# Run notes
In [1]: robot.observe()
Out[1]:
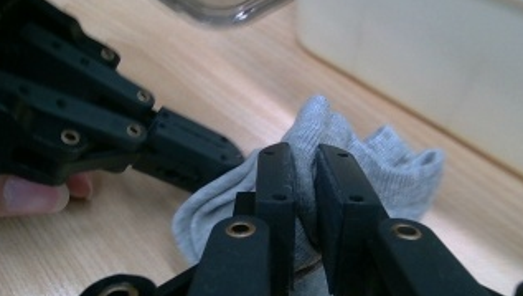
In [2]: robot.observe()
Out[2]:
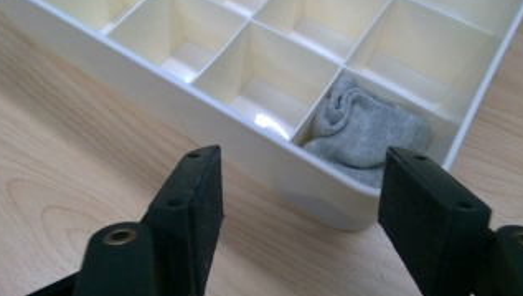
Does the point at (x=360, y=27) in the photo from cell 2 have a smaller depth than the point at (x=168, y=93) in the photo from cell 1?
no
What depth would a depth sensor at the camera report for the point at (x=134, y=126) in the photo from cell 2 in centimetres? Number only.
22.5
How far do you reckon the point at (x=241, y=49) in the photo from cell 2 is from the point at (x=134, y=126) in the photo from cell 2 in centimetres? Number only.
8.3
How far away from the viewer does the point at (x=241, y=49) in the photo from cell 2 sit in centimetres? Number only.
20.3
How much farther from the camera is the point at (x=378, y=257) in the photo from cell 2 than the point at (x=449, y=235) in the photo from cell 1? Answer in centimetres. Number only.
3.8
